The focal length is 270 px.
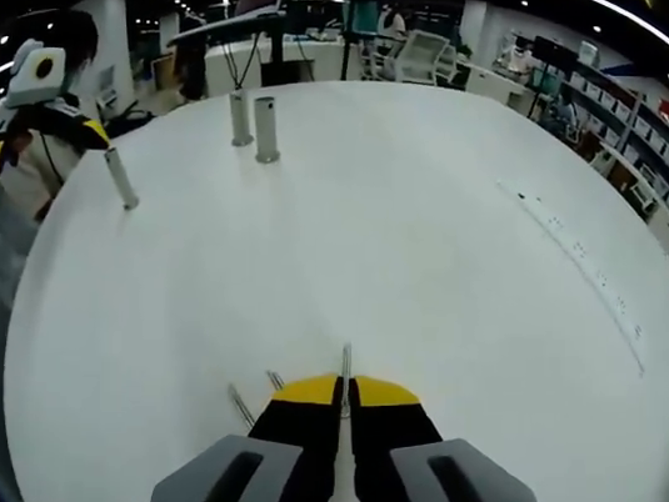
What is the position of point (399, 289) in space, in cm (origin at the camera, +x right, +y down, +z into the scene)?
(4.0, 2.3, 15.9)

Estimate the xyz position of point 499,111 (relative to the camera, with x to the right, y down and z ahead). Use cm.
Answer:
(46.7, -40.5, 57.4)

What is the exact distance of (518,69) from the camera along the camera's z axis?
250.4cm

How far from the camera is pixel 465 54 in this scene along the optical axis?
8.850ft

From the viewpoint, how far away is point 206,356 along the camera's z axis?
12.2 centimetres

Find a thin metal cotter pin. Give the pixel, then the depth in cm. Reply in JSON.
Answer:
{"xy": [345, 361], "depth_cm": 12.4}

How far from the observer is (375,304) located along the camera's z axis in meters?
0.15

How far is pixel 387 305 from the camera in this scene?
0.15m

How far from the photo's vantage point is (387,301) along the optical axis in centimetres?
15.2

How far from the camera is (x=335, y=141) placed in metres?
0.29

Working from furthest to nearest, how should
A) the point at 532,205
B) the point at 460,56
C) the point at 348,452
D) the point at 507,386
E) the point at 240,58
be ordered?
the point at 460,56 → the point at 240,58 → the point at 532,205 → the point at 507,386 → the point at 348,452

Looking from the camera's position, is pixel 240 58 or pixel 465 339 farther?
pixel 240 58

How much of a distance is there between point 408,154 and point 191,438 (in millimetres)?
319

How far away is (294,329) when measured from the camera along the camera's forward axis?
0.451 ft

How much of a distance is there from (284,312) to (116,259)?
150 mm

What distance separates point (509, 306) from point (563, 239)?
15.2 cm

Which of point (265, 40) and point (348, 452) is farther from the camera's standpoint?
point (265, 40)

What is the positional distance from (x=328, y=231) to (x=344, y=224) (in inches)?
0.58
